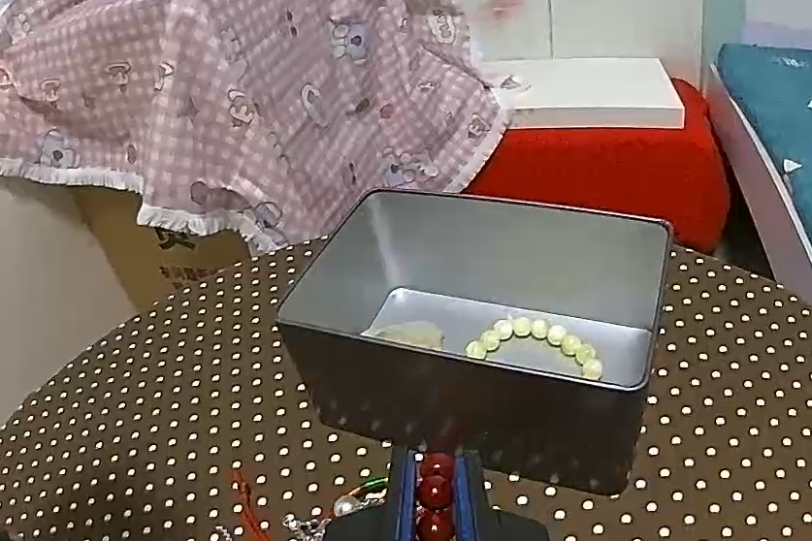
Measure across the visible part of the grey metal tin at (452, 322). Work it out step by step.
Real size ≈ 16.5 cm
Endpoints: (289, 289), (650, 362)
Apparent size = √((650 − 289)² + (362 − 289)²) = 368 px
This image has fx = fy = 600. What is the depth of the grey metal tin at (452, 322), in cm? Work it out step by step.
Distance from the camera = focal length × real size / apparent size = 600 × 16.5 / 368 = 26.9 cm
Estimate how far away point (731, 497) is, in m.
0.213
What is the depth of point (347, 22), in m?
0.978
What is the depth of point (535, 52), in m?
1.355
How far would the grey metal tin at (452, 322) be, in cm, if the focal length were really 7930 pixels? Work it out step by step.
Distance from the camera = focal length × real size / apparent size = 7930 × 16.5 / 368 = 355.6 cm
